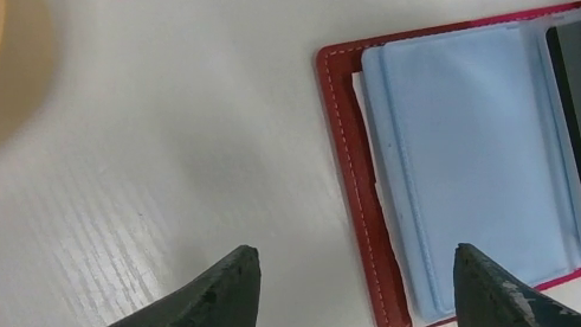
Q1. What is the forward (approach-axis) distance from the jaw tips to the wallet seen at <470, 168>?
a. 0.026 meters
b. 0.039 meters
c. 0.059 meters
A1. b.

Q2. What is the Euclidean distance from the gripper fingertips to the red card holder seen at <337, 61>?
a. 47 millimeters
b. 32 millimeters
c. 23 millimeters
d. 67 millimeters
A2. d.

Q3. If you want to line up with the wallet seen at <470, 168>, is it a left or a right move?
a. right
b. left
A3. a.

